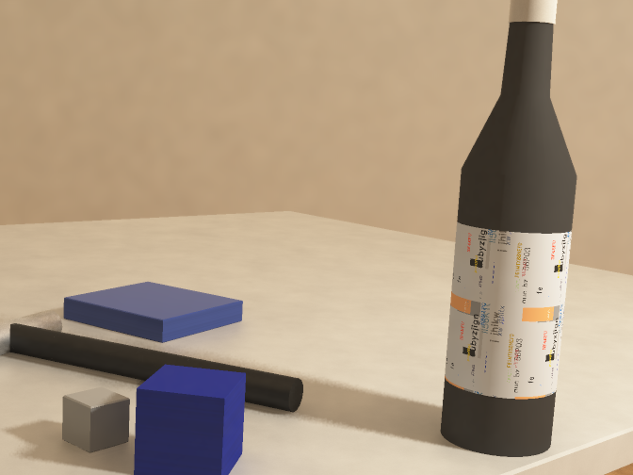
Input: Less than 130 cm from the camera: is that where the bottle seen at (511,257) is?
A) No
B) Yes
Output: B
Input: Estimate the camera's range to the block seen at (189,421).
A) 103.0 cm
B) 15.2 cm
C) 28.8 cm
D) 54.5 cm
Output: D
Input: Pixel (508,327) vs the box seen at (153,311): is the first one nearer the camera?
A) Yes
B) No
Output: A
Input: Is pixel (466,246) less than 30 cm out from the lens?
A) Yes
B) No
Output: B
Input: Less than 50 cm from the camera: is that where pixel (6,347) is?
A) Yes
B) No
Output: B
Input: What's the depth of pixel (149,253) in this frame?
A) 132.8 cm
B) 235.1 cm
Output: A
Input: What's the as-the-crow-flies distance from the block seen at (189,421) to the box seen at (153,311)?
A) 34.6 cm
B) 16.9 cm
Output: A
